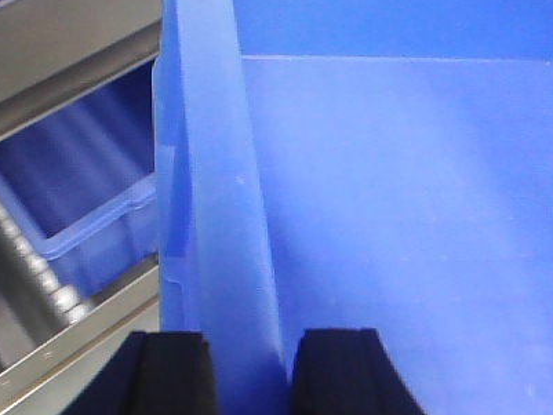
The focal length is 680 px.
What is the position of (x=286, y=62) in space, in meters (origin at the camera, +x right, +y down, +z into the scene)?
(0.005, -0.080, 0.374)

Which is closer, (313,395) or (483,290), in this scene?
(313,395)

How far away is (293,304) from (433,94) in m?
0.142

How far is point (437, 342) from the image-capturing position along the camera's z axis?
30.4cm

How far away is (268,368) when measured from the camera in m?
0.112

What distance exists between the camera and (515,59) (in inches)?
15.45

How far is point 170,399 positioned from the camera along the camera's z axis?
0.090m

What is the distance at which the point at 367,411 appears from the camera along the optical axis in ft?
0.292

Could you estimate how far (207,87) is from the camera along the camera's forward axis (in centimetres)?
13.8

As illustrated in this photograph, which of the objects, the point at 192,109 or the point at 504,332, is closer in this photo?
the point at 192,109

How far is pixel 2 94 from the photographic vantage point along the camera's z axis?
1.362 feet

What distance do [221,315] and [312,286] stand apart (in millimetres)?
200

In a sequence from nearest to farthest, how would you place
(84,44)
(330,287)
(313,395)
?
(313,395) → (330,287) → (84,44)

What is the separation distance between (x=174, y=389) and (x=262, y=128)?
283 mm

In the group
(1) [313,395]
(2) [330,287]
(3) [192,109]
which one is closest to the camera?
(1) [313,395]

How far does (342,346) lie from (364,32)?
0.938ft

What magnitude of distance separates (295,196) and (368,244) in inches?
1.67

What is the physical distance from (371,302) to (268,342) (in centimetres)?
19.8

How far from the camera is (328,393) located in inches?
3.60

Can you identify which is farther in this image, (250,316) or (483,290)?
(483,290)

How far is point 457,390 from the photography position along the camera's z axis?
11.62 inches

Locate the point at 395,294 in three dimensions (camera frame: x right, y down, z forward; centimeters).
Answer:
(5.2, 3.9, 31.0)

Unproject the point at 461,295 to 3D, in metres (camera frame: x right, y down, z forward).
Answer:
(0.085, 0.040, 0.323)
